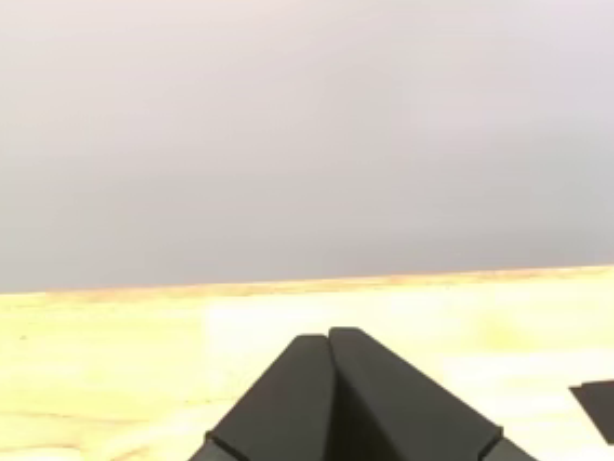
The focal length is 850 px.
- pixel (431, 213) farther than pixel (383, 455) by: 1008 mm
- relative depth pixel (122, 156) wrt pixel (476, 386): 566 mm
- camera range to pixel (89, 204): 1003 mm
